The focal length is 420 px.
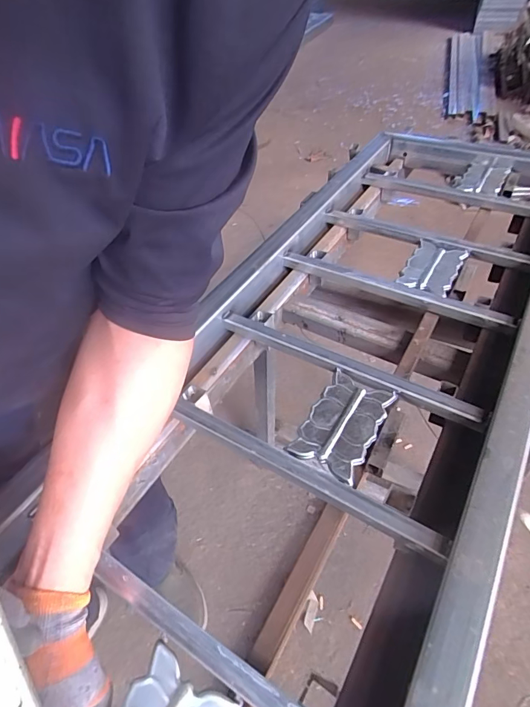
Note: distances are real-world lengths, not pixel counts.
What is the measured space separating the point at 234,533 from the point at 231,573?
111 millimetres

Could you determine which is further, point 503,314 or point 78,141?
point 503,314

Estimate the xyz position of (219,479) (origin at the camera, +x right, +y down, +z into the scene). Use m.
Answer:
(-0.151, 0.417, 1.366)

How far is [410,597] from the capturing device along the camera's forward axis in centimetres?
38.4

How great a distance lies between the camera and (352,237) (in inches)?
33.96

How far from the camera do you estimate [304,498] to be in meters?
1.324

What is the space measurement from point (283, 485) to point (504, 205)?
3.176 ft

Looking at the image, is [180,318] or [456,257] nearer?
[180,318]

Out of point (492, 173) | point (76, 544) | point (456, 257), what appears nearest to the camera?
point (76, 544)

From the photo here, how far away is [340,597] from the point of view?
113.2 centimetres

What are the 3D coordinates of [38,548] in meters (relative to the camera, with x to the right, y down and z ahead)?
(-0.178, 0.154, 0.321)

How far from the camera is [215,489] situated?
4.384 ft

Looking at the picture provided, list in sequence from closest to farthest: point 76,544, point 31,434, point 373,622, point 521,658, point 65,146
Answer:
point 65,146
point 76,544
point 373,622
point 31,434
point 521,658

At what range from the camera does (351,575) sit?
3.814ft

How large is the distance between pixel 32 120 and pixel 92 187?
38 mm

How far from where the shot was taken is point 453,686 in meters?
0.302

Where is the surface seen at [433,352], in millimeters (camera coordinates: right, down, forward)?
(244, 0, 617)

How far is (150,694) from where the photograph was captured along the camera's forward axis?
0.320m

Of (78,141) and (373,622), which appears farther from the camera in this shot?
(373,622)

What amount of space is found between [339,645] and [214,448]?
2.233 ft

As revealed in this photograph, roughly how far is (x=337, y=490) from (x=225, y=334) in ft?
0.970

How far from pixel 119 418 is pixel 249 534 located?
40.78 inches

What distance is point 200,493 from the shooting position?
132.0 centimetres
